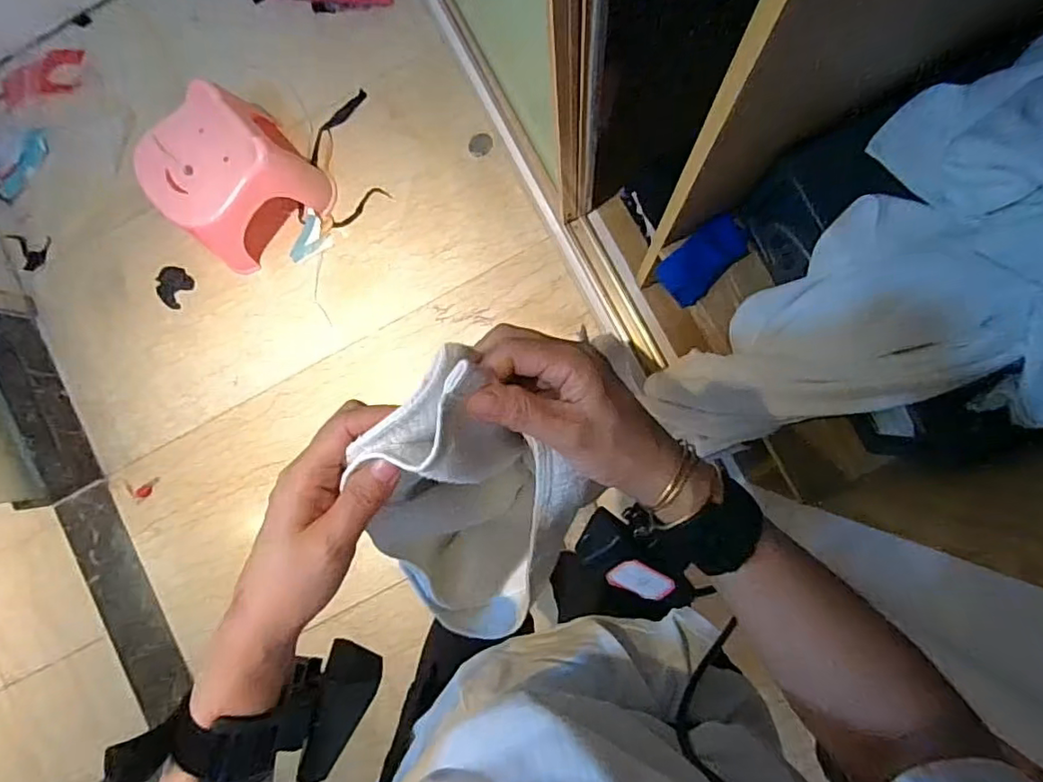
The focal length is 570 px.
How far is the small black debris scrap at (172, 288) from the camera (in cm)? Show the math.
Endpoints: (185, 269), (161, 302)
Actual size ≈ 10.1 cm
Size in pixels = sqrt((185 - 161)^2 + (302 - 269)^2) = 41 px
Distance from the camera = focal length * actual size / size in pixels = 570 * 10.1 / 41 = 140.4 cm
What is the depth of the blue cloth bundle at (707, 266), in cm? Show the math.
Endpoints: (668, 294), (741, 225)
Actual size ≈ 16.0 cm
Size in pixels = sqrt((741 - 668)^2 + (294 - 225)^2) = 100 px
Distance from the camera = focal length * actual size / size in pixels = 570 * 16.0 / 100 = 91.2 cm
